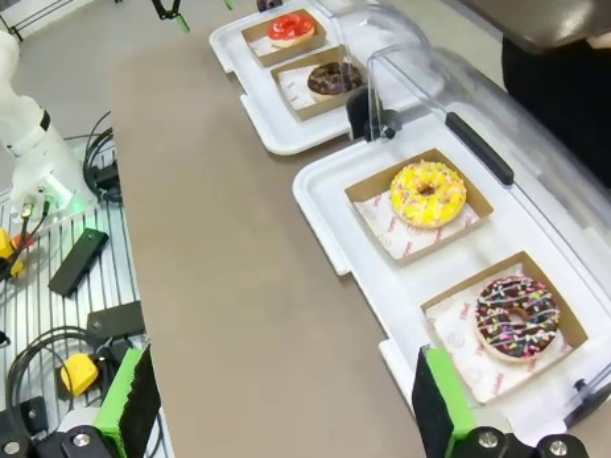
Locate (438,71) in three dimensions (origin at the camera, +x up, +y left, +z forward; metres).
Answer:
(0.184, -0.160, 0.532)

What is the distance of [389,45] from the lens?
1.844ft

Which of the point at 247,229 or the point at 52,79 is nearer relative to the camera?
the point at 247,229

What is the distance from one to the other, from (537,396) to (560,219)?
18.6 centimetres

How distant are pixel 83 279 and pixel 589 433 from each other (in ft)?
2.807

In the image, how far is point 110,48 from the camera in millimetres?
2962

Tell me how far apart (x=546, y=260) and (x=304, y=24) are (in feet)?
2.071

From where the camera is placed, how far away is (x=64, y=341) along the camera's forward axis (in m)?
0.757

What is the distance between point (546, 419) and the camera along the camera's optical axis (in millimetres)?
407

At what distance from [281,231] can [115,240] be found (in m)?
0.426

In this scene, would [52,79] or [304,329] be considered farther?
[52,79]

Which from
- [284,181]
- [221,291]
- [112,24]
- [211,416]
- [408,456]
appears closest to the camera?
[408,456]

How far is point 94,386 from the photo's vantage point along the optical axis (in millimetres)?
692

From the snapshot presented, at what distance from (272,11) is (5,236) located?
747 mm

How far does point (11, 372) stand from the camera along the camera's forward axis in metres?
0.709

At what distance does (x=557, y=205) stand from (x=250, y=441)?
0.384 meters

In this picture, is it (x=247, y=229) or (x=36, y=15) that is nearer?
(x=247, y=229)

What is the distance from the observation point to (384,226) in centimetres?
59.9

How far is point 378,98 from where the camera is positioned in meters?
0.614

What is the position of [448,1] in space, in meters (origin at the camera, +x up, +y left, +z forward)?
(1.330, -0.863, 2.529)

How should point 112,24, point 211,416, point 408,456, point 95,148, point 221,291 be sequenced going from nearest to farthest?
point 408,456
point 211,416
point 221,291
point 95,148
point 112,24

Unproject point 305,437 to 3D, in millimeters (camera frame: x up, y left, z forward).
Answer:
(-218, -3, 470)

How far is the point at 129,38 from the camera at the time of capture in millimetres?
2984
